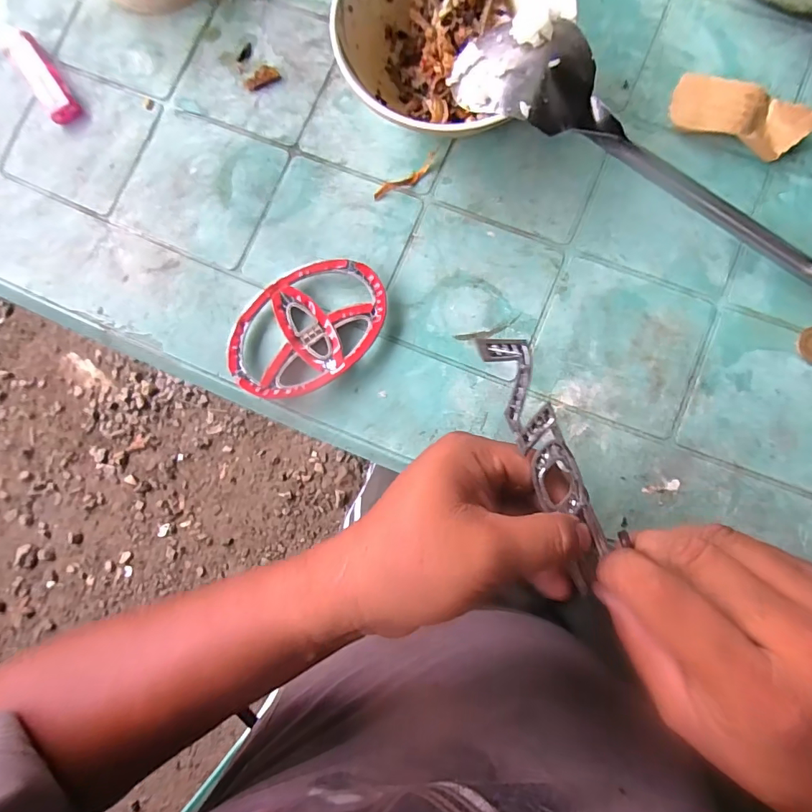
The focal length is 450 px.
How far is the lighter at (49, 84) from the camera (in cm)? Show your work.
Endpoints: (13, 31), (73, 123)
Physical size: about 8.3 cm
Size in the image = sqrt((73 - 13)^2 + (123 - 31)^2) = 110 px
Distance from the camera = focal length * physical size / size in the image = 450 * 8.3 / 110 = 34.0 cm
